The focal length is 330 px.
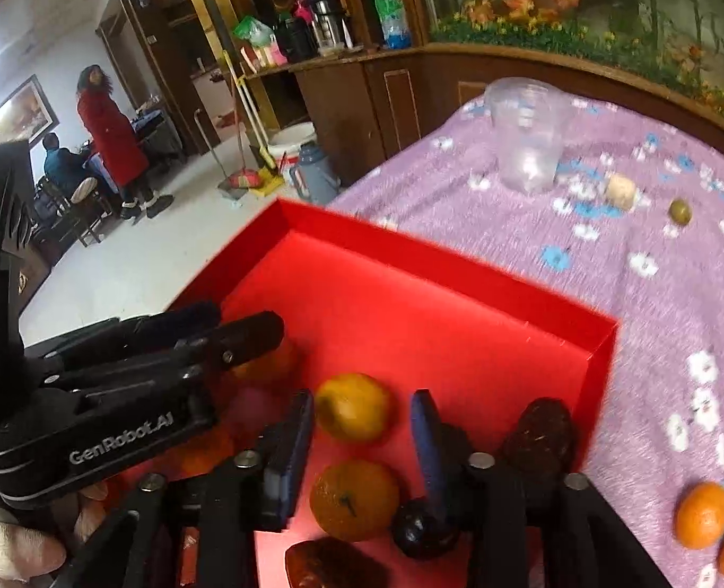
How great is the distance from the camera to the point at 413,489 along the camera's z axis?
0.415ft

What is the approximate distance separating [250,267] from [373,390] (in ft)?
0.451

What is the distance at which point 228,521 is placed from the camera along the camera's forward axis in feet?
0.169

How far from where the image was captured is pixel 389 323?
183mm

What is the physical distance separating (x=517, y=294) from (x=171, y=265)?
2039mm

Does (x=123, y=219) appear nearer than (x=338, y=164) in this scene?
No

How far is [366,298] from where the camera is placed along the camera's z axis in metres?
0.196

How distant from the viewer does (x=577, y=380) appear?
0.140m

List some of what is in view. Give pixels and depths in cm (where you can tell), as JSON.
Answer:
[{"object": "clear plastic cup", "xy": [527, 133]}, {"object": "yellow-orange fruit", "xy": [355, 406], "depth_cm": 13.6}, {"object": "pale nut", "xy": [621, 190], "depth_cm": 20.4}, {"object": "green olive", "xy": [679, 211]}, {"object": "dark plum", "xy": [421, 531], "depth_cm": 9.8}, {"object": "red tray", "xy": [418, 260], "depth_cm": 18.6}]

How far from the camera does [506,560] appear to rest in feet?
0.135

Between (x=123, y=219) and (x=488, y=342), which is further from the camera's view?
(x=123, y=219)

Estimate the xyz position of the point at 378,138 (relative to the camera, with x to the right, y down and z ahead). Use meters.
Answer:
(0.075, -0.690, 1.328)

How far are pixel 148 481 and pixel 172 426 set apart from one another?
21 mm

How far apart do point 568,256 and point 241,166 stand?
264.3cm

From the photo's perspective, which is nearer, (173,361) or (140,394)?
(140,394)

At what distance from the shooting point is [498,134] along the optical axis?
230 mm

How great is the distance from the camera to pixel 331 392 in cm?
14.2

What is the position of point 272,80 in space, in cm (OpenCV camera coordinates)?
(-52.0, -126.9, 157.5)
